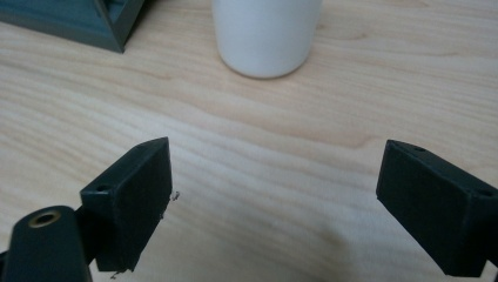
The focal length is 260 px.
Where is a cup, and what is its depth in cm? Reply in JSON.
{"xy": [267, 35], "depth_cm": 14.1}
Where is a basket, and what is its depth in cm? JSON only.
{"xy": [88, 19], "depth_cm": 18.5}
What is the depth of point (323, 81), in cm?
17.1
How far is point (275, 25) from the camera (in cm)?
13.5
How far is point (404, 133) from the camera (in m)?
0.148
